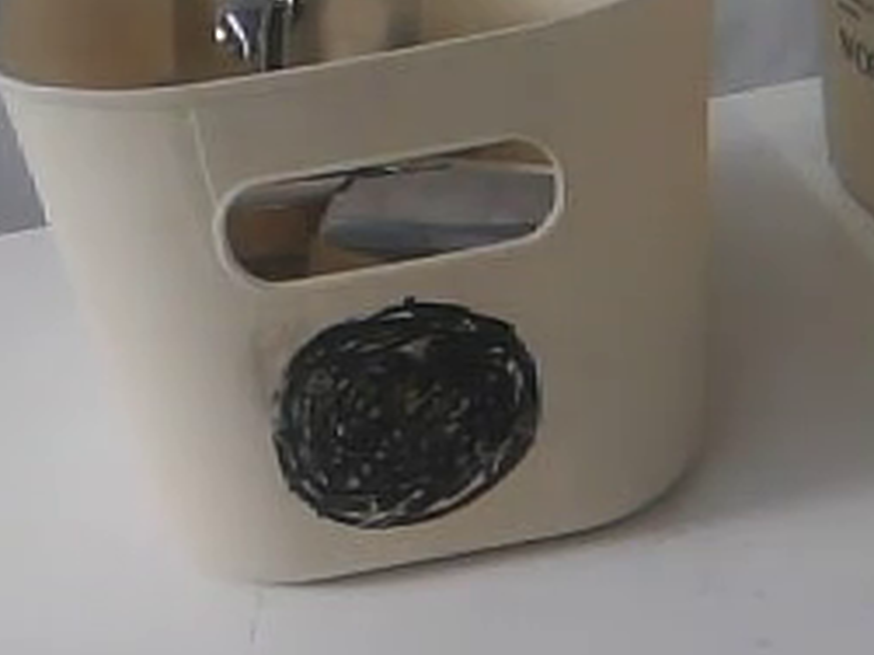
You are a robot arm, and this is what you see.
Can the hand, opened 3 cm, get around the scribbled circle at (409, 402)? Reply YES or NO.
NO
